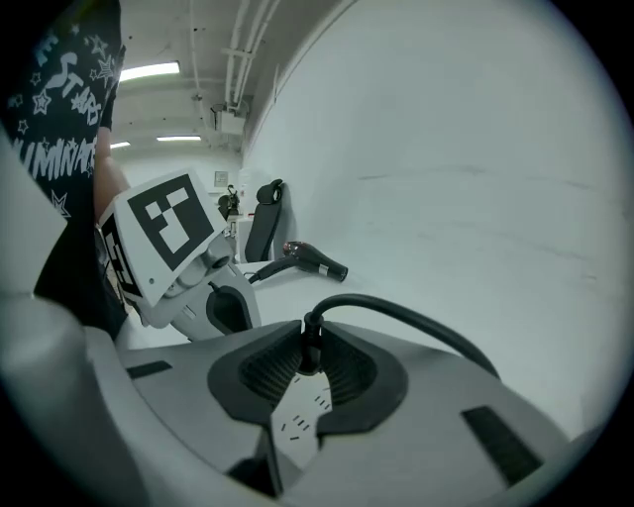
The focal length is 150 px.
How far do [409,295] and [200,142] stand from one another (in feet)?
18.38

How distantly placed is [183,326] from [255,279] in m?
0.29

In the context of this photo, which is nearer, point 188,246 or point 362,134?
point 188,246

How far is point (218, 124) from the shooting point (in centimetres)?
251.6

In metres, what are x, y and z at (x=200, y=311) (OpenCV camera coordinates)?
(-0.102, 0.054, 0.108)

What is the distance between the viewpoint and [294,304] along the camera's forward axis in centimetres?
31.6

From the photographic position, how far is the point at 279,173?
3.444ft

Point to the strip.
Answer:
[299, 424]

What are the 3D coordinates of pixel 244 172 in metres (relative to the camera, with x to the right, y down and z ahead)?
(-0.663, -0.718, 1.214)

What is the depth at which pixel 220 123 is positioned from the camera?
244.6 cm

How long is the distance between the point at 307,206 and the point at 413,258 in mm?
539

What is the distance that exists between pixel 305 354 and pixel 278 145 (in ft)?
4.50

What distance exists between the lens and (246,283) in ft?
0.54

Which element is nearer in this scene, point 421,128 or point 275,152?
point 421,128

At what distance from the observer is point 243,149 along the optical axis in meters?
3.52

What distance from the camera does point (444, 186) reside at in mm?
231

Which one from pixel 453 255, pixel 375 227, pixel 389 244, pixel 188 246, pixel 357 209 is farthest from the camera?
pixel 357 209

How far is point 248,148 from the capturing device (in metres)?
2.79
